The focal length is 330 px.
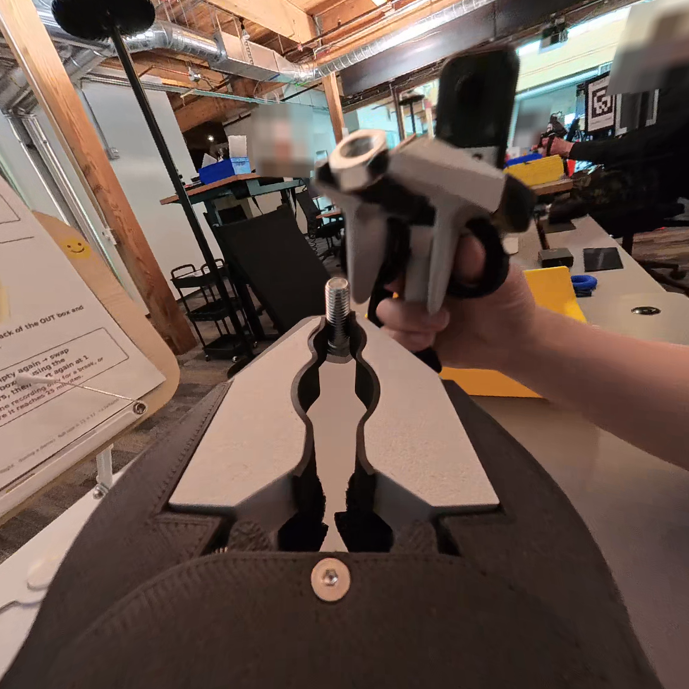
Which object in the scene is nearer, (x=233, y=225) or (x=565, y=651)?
(x=565, y=651)

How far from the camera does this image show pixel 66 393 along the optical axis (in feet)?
0.97

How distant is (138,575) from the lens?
5.4 centimetres

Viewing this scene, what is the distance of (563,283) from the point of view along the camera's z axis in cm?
51.1

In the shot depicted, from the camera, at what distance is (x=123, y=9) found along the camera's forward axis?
56.48 inches

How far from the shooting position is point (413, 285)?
19.7 cm

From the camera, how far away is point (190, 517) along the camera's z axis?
6.2 cm

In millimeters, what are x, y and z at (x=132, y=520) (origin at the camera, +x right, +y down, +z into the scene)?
(-40, 33, 61)

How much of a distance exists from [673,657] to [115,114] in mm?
6156

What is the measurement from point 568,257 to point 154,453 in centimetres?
104.2

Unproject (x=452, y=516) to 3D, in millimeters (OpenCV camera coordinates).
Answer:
(20, 32, 63)

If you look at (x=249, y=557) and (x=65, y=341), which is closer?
(x=249, y=557)

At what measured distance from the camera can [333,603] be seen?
0.05 m

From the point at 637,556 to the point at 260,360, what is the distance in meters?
0.31

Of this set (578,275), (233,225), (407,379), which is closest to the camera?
(407,379)

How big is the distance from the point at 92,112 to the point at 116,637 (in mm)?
5898

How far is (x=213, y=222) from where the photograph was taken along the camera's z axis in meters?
2.49

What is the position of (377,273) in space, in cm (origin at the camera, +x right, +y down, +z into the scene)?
(1.7, -3.7, 17.3)

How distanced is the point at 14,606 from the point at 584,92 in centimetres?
326.3

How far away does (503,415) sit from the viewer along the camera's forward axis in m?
0.40

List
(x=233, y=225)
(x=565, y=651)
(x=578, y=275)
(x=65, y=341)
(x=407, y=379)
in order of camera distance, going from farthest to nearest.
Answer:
(x=233, y=225) > (x=578, y=275) > (x=65, y=341) > (x=407, y=379) > (x=565, y=651)

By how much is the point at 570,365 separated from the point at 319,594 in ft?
0.86
